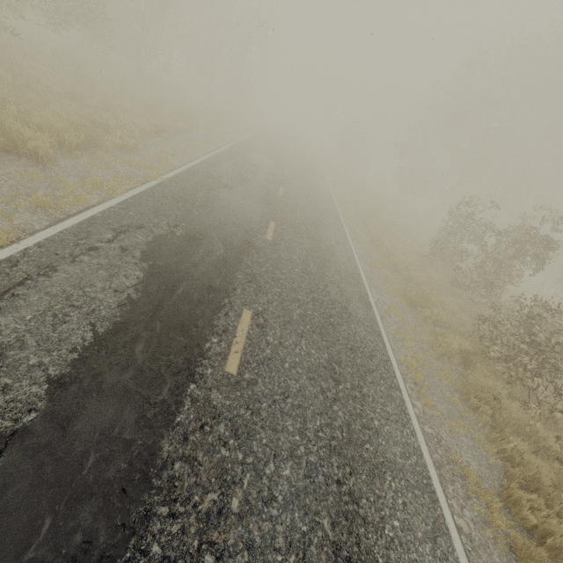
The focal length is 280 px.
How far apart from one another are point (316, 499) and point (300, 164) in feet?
74.2

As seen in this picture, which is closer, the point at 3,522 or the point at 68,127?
the point at 3,522

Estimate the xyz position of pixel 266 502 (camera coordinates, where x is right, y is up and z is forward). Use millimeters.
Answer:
(-155, -2370, 3016)

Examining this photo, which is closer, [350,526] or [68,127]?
[350,526]

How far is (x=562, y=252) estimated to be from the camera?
949 inches

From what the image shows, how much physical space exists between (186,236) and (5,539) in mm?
5292

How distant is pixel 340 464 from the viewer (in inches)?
149

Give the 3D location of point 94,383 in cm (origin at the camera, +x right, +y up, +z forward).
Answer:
(-211, -114, 317)

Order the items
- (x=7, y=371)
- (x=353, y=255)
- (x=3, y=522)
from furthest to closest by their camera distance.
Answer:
(x=353, y=255) > (x=7, y=371) > (x=3, y=522)

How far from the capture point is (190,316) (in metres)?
4.59

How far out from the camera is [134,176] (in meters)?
8.16

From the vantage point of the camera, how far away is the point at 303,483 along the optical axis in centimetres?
335

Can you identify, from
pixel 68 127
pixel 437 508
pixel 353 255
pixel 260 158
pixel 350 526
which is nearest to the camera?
pixel 350 526

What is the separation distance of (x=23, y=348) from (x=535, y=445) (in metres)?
9.82

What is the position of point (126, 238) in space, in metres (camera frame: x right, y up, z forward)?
(-3.02, 0.83, 5.48)

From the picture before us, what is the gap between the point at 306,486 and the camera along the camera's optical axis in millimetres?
3344

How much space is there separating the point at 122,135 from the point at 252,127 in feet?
66.4

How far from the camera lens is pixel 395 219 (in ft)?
73.2

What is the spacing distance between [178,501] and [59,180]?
6.96 m

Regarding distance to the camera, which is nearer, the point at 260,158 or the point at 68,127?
the point at 68,127

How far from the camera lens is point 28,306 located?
3.56 meters

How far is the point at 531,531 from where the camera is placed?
4.67m

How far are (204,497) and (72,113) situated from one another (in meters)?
10.9
